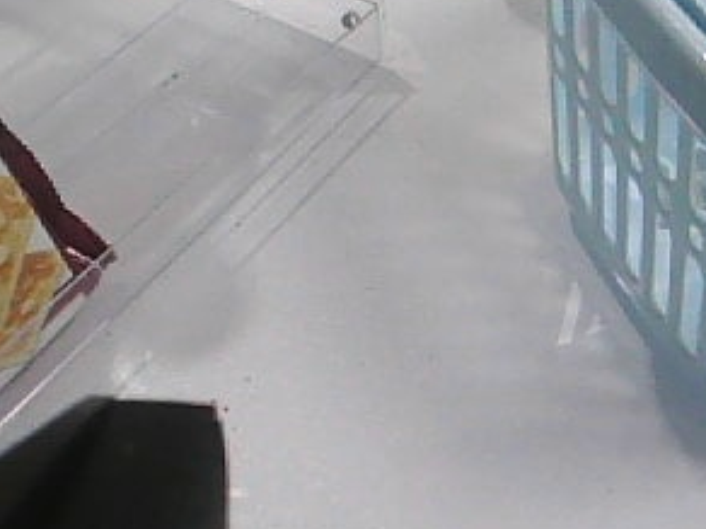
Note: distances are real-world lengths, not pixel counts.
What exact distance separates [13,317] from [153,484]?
1.148 feet

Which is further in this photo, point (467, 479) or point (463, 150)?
point (463, 150)

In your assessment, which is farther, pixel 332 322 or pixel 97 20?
pixel 97 20

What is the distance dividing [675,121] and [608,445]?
12.7 cm

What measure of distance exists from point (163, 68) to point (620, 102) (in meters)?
0.26

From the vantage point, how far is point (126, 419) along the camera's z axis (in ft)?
0.37

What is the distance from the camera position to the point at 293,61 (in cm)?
56.3

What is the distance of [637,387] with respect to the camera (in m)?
0.43

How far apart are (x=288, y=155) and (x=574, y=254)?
0.13 metres

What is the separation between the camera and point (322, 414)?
43.5 cm

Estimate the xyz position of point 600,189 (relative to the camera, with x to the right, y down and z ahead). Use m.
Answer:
(0.091, -0.028, 0.430)

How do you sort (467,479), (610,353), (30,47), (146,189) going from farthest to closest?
1. (30,47)
2. (146,189)
3. (610,353)
4. (467,479)

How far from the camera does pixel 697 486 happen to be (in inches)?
15.82

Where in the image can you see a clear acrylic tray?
(213, 56)

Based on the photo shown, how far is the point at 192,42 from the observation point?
1.892 ft

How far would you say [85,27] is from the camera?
589 millimetres

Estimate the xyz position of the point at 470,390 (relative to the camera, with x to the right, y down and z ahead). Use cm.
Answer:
(4.3, 4.6, 43.6)

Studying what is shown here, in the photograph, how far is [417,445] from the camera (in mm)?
423
